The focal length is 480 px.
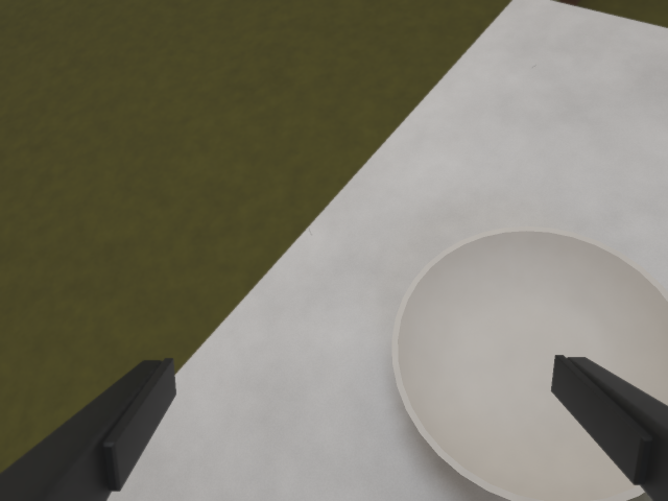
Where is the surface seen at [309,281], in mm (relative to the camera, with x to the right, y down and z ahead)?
(-16, 20, 304)

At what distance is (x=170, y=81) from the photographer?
2007 mm

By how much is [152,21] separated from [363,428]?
251.0 cm

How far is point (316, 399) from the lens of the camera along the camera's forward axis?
0.869 feet

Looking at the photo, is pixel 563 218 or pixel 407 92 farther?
pixel 407 92

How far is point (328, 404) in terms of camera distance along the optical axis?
26.2cm

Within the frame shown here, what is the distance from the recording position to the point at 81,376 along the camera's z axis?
4.537ft

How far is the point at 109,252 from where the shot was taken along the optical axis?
160.1 centimetres

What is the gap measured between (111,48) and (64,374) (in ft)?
5.168

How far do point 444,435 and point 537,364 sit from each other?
6.5 cm

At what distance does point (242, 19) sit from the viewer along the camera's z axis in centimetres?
212.8

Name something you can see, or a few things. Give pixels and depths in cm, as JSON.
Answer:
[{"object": "bowl", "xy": [506, 347], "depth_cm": 25.4}]

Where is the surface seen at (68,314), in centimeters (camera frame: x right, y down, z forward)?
(-84.0, 20.3, 150.5)

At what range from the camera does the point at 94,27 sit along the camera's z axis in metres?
2.363

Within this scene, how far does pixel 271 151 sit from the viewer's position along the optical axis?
1677 mm

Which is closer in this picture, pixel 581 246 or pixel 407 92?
pixel 581 246

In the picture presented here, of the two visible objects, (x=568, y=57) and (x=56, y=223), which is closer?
(x=568, y=57)

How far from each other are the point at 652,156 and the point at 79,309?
1.590m
